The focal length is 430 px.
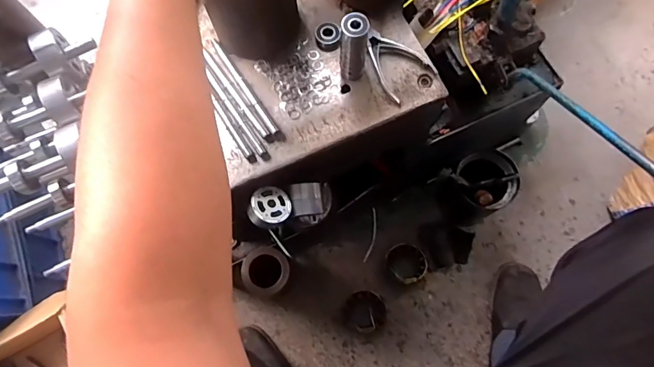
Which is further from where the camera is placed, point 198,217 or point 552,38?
point 552,38

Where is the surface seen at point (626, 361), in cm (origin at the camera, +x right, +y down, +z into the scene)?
(32.8, 19.5, 46.3)

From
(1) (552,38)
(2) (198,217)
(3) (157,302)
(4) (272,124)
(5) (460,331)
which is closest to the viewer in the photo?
(3) (157,302)

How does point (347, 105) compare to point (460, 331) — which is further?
point (460, 331)

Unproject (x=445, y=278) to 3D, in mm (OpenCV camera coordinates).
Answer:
(249, 200, 898)

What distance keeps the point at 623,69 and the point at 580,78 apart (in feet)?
0.345

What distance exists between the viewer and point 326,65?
557 millimetres

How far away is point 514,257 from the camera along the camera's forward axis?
91.5cm

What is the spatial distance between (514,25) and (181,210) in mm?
637

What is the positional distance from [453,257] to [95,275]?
2.603 feet

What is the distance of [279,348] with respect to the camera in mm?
868

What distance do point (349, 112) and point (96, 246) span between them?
1.230 ft

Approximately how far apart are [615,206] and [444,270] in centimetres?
39.3

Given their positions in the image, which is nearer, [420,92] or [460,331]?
[420,92]

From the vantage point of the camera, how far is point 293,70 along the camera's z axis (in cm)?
55.5

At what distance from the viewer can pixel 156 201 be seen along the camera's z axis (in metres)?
0.230

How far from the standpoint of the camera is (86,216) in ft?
0.739

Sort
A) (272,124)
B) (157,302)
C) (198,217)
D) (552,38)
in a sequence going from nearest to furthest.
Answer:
(157,302) → (198,217) → (272,124) → (552,38)

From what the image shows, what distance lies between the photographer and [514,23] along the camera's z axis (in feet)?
2.208

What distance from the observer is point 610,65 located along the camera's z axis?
40.77 inches

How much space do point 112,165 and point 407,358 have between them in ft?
2.552

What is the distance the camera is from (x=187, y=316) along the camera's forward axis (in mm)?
225

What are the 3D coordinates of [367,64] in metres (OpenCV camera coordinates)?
(0.053, -0.156, 0.554)
